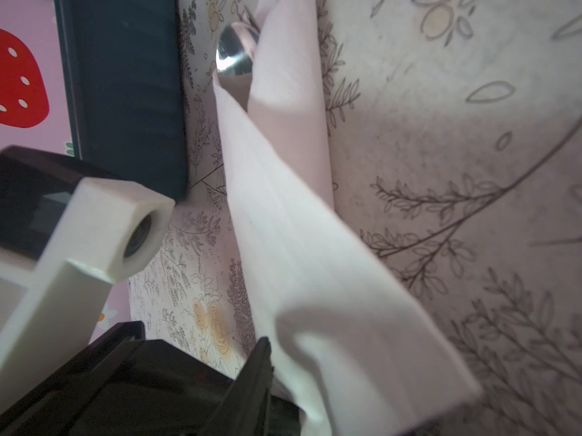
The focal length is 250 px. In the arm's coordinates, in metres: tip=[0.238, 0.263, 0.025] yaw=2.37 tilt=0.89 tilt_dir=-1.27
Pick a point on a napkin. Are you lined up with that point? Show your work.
Napkin: at (370, 370)
Spot straight below the gripper: (331, 335)
Error right in the image ~ 0.026 m
Error up in the image ~ 0.005 m (as if seen from straight overhead; perspective puts the point's pixel below the landing spot)
Image right, in the arm's axes = (cos(yaw), sin(yaw)) = (cos(2.37), sin(2.37)) = (-0.717, 0.697)
Image up, in the arm's axes = (-sin(yaw), cos(yaw)) = (-0.697, -0.717)
Move = error right * image right + error up * image up = 0.026 * (-0.717, 0.697) + 0.005 * (-0.697, -0.717) = (-0.022, 0.015) m
New position = tip + move = (0.238, 0.263) + (-0.022, 0.015) = (0.216, 0.278) m
Length of the move = sqrt((-0.022)**2 + 0.015**2) = 0.027 m
Lined up (within 0.02 m)? 0.027 >= 0.02, so no
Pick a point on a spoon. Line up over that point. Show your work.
Spoon: at (236, 44)
Spot straight below the gripper: (331, 335)
Error right in the image ~ -0.032 m
Error up in the image ~ 0.116 m
Image right, in the arm's axes = (cos(yaw), sin(yaw)) = (cos(2.37), sin(2.37)) = (-0.717, 0.697)
Image up, in the arm's axes = (-sin(yaw), cos(yaw)) = (-0.697, -0.717)
Move = error right * image right + error up * image up = -0.032 * (-0.717, 0.697) + 0.116 * (-0.697, -0.717) = (-0.058, -0.105) m
New position = tip + move = (0.238, 0.263) + (-0.058, -0.105) = (0.180, 0.158) m
Length of the move = sqrt((-0.058)**2 + (-0.105)**2) = 0.120 m
Lined up already (within 0.02 m)? 0.120 >= 0.02, so no
